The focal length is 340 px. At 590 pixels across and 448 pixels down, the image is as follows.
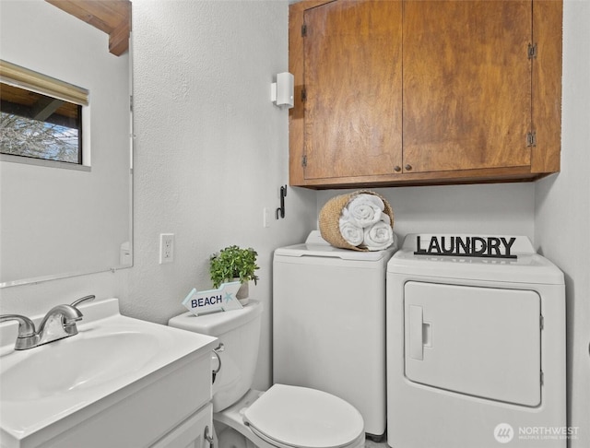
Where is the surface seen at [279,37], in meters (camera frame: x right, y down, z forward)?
(-0.09, -1.16, 2.10)

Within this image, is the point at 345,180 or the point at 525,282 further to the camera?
the point at 345,180

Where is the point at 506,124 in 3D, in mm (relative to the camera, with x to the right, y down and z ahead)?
(1055, -494, 1683)

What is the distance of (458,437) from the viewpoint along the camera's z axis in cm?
152

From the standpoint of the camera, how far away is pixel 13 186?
0.89 metres

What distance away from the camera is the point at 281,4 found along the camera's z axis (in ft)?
6.92

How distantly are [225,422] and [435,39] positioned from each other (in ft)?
6.87

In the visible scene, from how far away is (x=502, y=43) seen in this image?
1673mm

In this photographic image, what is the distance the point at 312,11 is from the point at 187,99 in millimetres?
1224

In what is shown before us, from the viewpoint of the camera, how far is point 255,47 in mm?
1869

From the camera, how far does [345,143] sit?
2.05m

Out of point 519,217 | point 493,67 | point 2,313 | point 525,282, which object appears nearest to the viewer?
point 2,313

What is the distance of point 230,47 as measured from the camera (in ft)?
5.49

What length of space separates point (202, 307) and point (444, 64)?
1.71m

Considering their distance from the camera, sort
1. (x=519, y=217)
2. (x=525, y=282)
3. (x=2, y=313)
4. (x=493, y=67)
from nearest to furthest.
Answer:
(x=2, y=313) < (x=525, y=282) < (x=493, y=67) < (x=519, y=217)

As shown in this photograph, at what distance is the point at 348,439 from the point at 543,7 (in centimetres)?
205

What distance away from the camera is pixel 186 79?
142cm

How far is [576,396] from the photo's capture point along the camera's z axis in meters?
1.30

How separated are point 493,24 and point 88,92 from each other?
72.8 inches

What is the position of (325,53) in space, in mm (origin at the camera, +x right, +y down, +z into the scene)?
(191, -1050, 2082)

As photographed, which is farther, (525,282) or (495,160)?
(495,160)

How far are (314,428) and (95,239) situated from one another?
1004 millimetres
